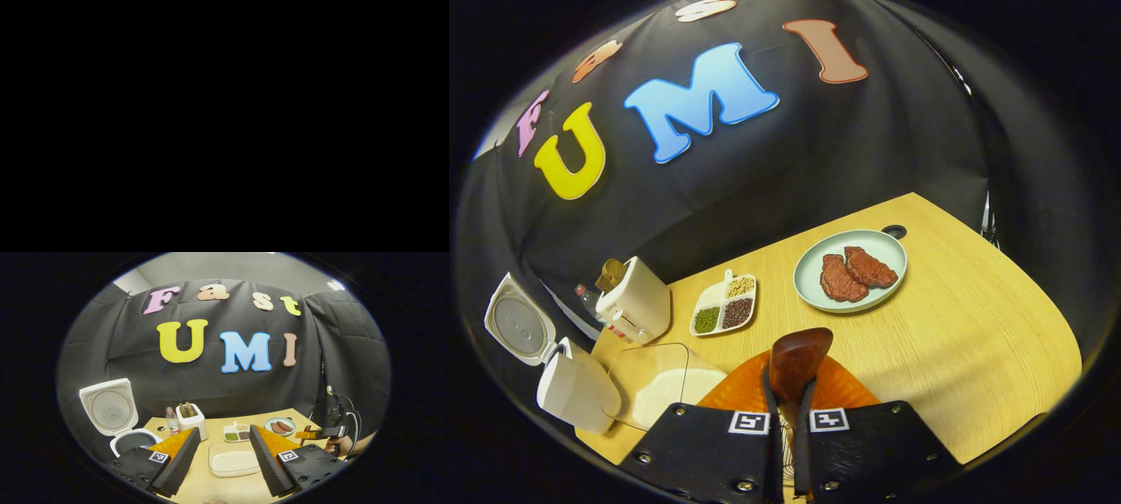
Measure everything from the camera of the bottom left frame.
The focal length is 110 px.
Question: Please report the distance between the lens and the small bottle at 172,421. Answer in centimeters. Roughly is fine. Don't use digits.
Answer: fifty-two centimetres

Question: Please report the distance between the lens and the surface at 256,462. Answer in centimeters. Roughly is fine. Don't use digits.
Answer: thirty-six centimetres

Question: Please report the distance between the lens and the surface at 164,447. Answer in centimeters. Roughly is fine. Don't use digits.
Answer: eight centimetres

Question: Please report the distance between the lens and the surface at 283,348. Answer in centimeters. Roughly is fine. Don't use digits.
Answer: seventy-seven centimetres

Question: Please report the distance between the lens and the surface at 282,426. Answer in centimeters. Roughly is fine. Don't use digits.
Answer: sixty-two centimetres

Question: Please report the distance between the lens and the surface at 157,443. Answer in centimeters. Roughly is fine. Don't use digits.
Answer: thirty-two centimetres

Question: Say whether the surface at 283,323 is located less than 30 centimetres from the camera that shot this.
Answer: no

